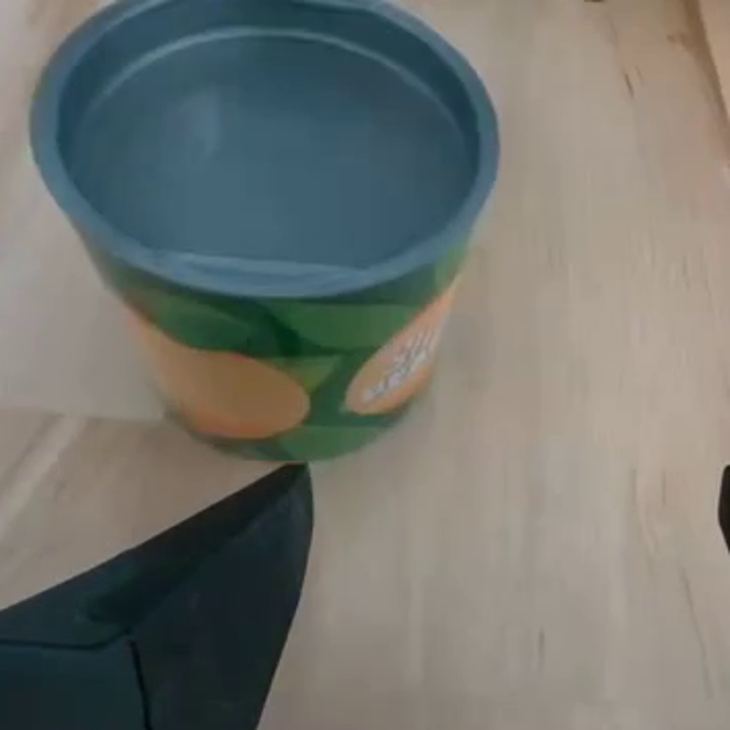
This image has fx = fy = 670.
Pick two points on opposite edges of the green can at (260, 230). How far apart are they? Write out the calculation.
True size: about 5.3 cm
Edge pixels: (79, 230), (469, 230)
Size in the image = 469 - 79 = 390 px
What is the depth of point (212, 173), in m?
0.105
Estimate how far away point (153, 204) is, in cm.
10.1
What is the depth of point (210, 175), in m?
0.105
